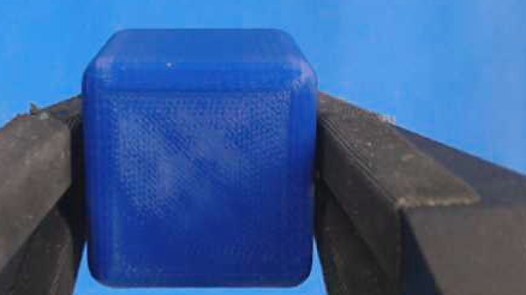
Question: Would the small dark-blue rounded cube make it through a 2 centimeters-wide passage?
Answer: No.

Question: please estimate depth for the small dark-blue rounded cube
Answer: 12.8 centimeters.

